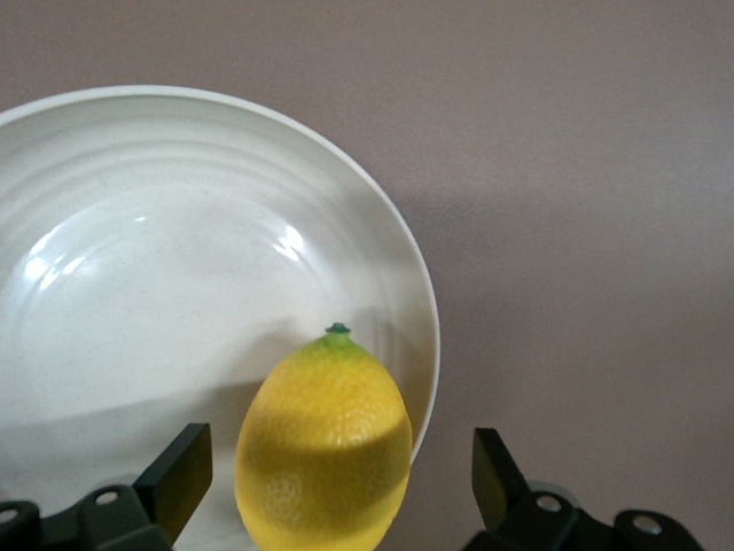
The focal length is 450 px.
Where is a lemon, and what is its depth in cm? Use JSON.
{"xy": [325, 445], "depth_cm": 13.6}
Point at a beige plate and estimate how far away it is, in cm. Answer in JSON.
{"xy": [172, 264], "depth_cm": 16.7}
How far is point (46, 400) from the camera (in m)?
0.156
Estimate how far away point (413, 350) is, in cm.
19.1
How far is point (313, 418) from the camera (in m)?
0.139
